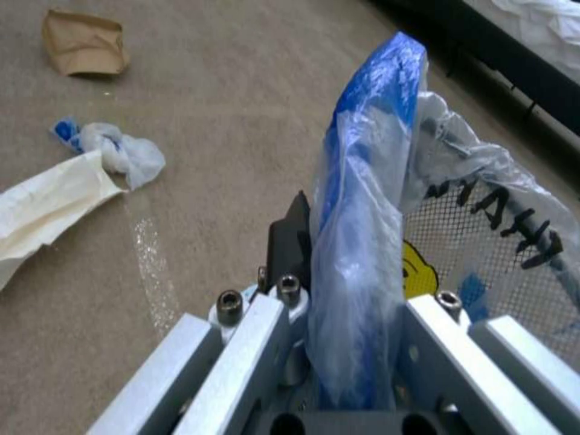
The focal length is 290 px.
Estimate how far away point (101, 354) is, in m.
0.370
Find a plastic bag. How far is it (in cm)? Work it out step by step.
Position in the image: (136, 157)
Edge pixels: (69, 117), (156, 175)
Span in pixels = √((156 - 69)² + (175 - 117)²) = 105 px
Actual span ≈ 18.0 cm
Depth = focal length · actual span / span in pixels = 290 · 18.0 / 105 = 49.7 cm
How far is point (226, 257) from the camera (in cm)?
52.4
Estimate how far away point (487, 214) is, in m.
0.185
